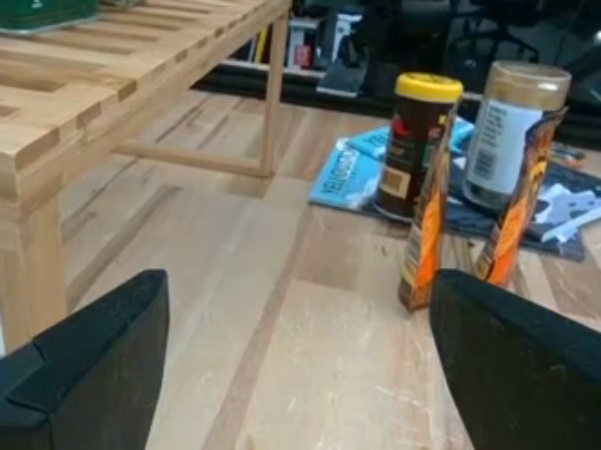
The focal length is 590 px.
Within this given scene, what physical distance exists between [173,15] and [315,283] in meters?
0.205

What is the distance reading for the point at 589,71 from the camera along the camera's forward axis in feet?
2.264

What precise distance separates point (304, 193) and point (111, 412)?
46.7cm

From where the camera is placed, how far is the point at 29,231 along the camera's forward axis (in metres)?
0.139

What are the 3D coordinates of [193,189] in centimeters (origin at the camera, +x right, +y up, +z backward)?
(-9.7, 3.2, -52.1)

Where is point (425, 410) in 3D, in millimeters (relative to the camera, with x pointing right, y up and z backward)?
(65, -98, -325)

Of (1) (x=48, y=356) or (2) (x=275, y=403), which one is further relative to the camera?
(2) (x=275, y=403)

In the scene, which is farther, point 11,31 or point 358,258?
point 358,258

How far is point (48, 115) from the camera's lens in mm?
152

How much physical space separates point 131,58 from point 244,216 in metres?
0.279

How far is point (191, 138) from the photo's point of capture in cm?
62.3

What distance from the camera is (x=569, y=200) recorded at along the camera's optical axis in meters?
0.554

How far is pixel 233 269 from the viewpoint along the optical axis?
41.8 cm

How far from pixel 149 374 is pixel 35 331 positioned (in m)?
0.074

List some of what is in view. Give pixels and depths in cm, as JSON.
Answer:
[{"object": "shelf", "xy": [68, 100], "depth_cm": 16.4}]

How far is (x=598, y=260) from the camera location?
0.494 meters

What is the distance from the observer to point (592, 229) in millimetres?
544
